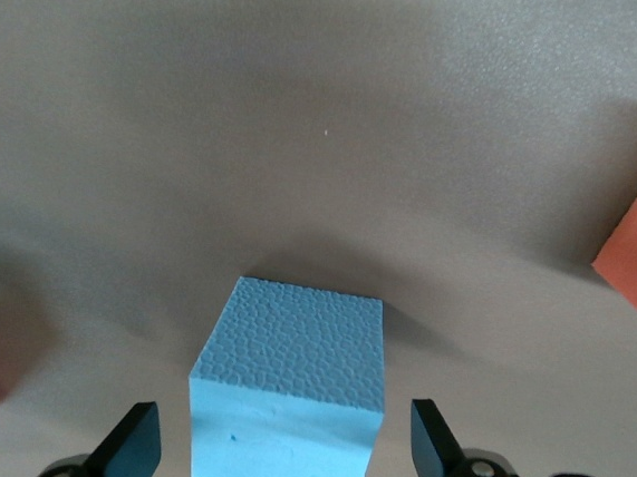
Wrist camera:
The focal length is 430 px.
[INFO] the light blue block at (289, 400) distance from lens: 132 millimeters
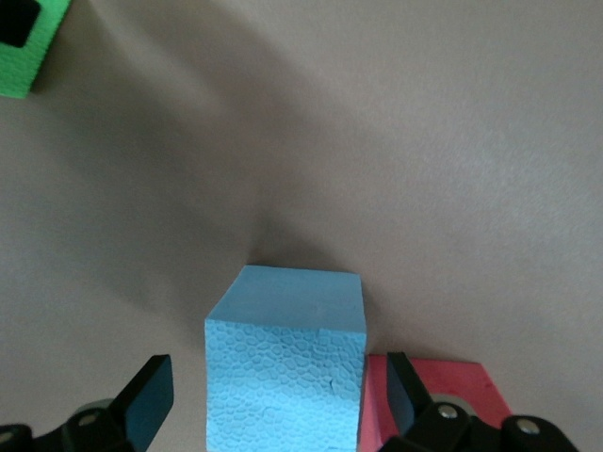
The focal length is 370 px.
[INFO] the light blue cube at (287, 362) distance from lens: 123 millimeters
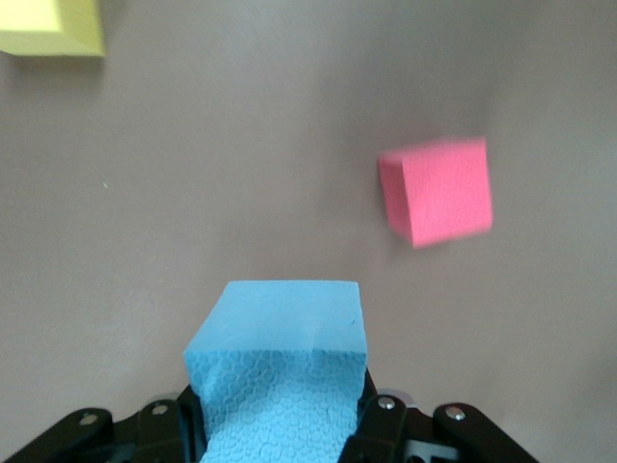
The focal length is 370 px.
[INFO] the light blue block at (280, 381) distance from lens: 119 millimeters
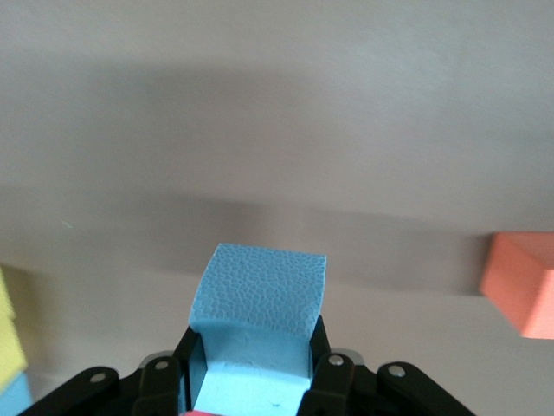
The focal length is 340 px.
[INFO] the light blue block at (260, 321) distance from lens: 140 millimeters
